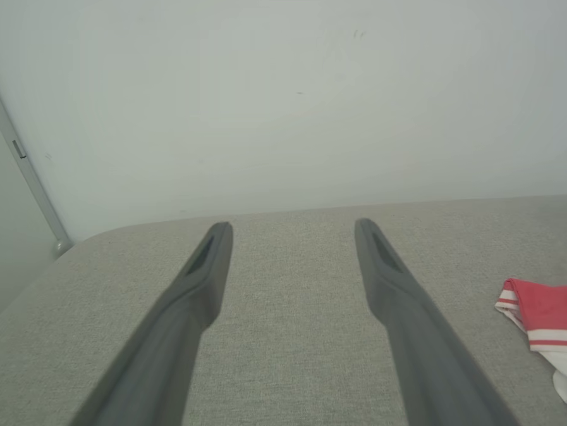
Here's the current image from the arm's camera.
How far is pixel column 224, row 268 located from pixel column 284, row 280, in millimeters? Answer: 260 mm
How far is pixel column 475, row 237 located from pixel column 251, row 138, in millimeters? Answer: 428 mm
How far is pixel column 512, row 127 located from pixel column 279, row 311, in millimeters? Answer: 603 mm
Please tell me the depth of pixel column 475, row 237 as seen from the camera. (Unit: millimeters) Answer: 376 mm
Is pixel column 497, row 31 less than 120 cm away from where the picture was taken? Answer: yes
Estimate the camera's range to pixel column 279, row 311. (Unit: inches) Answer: 12.0 in
